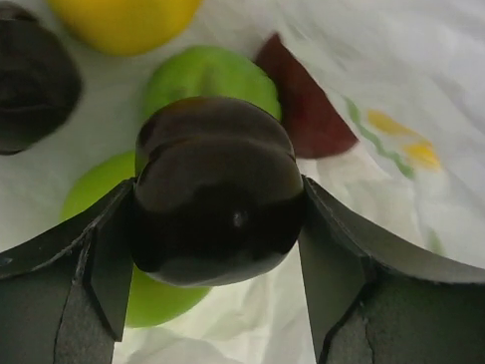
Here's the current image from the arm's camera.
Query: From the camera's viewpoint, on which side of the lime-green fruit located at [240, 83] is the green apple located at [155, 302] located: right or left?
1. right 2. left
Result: 2. left
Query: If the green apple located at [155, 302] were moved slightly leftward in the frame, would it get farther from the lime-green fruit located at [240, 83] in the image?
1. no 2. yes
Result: 2. yes
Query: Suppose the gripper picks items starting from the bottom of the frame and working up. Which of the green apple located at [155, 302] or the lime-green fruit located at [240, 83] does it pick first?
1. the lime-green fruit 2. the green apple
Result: 2. the green apple
